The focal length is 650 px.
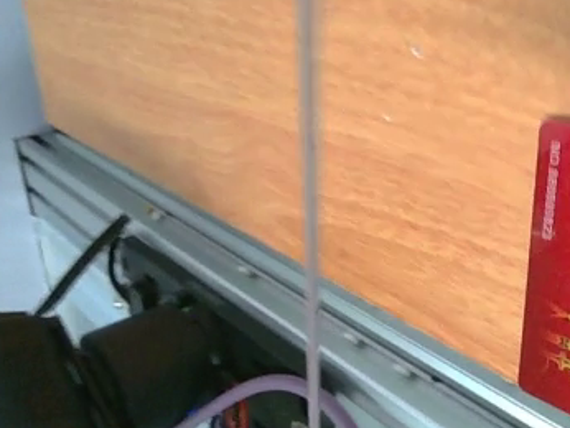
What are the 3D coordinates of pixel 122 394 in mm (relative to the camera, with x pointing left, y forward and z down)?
(76, 303, 85)

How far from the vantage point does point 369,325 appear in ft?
0.870

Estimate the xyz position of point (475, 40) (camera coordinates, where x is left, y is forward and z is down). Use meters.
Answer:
(-0.052, 0.180, -0.048)

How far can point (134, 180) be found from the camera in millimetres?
442

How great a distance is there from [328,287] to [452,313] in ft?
0.227

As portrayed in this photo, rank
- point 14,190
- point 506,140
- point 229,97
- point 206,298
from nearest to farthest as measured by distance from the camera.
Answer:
point 506,140
point 229,97
point 206,298
point 14,190

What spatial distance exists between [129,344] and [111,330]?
15 millimetres

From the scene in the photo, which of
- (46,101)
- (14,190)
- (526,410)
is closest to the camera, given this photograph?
(526,410)

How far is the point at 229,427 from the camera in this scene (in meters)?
0.321

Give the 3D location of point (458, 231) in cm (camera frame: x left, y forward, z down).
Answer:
(-5.5, 20.2, 0.6)

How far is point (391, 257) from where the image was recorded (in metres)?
0.231

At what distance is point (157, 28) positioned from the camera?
32.4cm

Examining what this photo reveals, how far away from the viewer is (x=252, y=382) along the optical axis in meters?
0.306

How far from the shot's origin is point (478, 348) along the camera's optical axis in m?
0.208

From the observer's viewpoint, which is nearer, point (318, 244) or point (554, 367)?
point (554, 367)

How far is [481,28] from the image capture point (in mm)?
177

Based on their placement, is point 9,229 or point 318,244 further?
point 9,229

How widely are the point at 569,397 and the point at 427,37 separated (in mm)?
114

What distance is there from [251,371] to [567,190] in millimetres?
195

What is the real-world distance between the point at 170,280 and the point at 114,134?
0.103 m

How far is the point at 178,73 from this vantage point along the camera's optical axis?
1.051ft

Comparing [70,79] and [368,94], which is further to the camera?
[70,79]

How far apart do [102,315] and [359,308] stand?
0.318 meters
